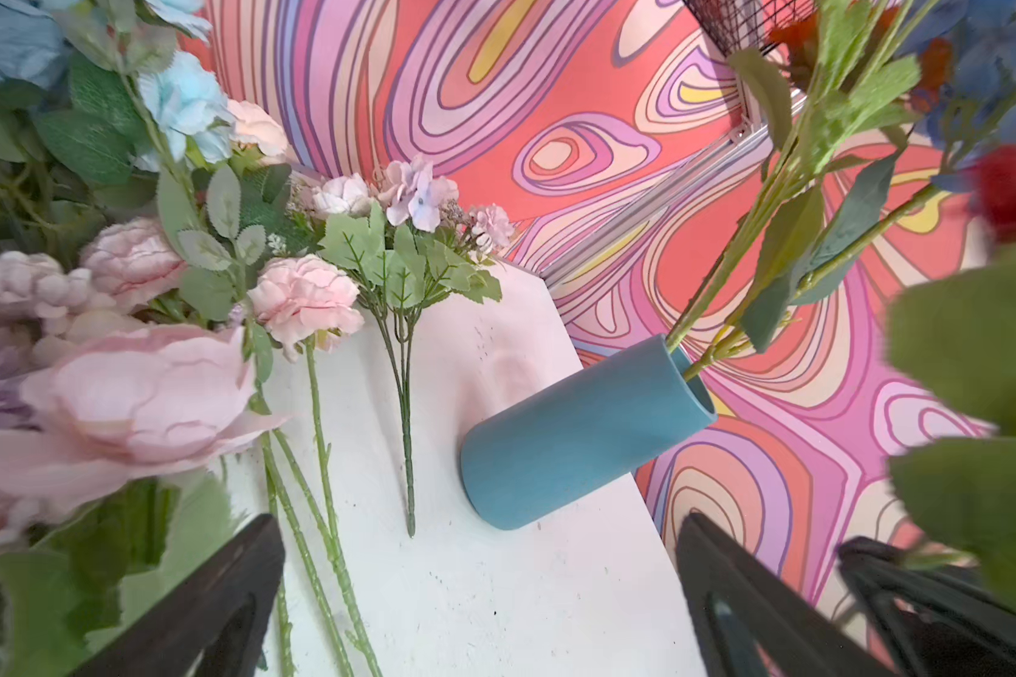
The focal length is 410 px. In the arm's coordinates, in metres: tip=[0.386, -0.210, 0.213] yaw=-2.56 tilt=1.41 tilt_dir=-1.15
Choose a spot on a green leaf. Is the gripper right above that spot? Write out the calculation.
Green leaf: pixel (81, 137)
Going straight down, the gripper lands: below the image
Gap right in the image ≈ -0.157 m
Gap up in the image ≈ 0.167 m
Image right, in the arm's axes = (cos(yaw), sin(yaw)) = (cos(-2.56), sin(-2.56)) = (-0.836, -0.549)
Image up, in the arm's axes = (-sin(yaw), cos(yaw)) = (0.549, -0.836)
Move = gap right × image right + gap up × image up = -0.157 × (-0.836, -0.549) + 0.167 × (0.549, -0.836) = (0.223, -0.053) m
Target = tip + move = (0.386, -0.210) + (0.223, -0.053) = (0.609, -0.263) m
Distance to move = √(0.223² + (-0.053)²) = 0.229 m
Lined up (within 0.02 m)? 0.229 ≥ 0.02, so no
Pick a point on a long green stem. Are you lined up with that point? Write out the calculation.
Long green stem: pixel (271, 467)
Going straight down, the gripper lands: below the image
Gap right in the image ≈ 0.007 m
Gap up in the image ≈ 0.095 m
Image right, in the arm's axes = (cos(yaw), sin(yaw)) = (cos(-2.56), sin(-2.56)) = (-0.836, -0.549)
Image up, in the arm's axes = (-sin(yaw), cos(yaw)) = (0.549, -0.836)
Move = gap right × image right + gap up × image up = 0.007 × (-0.836, -0.549) + 0.095 × (0.549, -0.836) = (0.046, -0.083) m
Target = tip + move = (0.386, -0.210) + (0.046, -0.083) = (0.432, -0.293) m
Distance to move = √(0.046² + (-0.083)²) = 0.095 m
Lined up (within 0.02 m)? 0.095 ≥ 0.02, so no
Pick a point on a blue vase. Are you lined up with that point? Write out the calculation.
Blue vase: pixel (546, 451)
Going straight down, the gripper lands: below the image
Gap right in the image ≈ 0.184 m
Gap up in the image ≈ 0.147 m
Image right, in the arm's axes = (cos(yaw), sin(yaw)) = (cos(-2.56), sin(-2.56)) = (-0.836, -0.549)
Image up, in the arm's axes = (-sin(yaw), cos(yaw)) = (0.549, -0.836)
Move = gap right × image right + gap up × image up = 0.184 × (-0.836, -0.549) + 0.147 × (0.549, -0.836) = (-0.073, -0.224) m
Target = tip + move = (0.386, -0.210) + (-0.073, -0.224) = (0.313, -0.434) m
Distance to move = √((-0.073)² + (-0.224)²) = 0.236 m
Lined up (within 0.02 m)? 0.236 ≥ 0.02, so no
